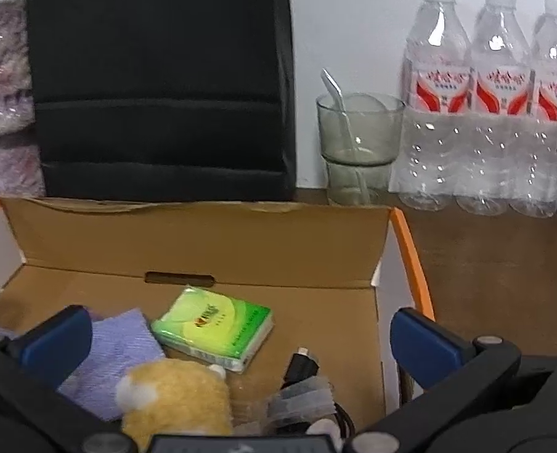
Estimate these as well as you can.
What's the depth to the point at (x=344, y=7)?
about 41.8 centimetres
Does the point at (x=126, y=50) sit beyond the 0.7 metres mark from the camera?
no
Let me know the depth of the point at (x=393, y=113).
about 40.1 centimetres
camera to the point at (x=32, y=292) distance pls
about 33.8 centimetres
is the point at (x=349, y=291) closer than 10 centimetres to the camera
no
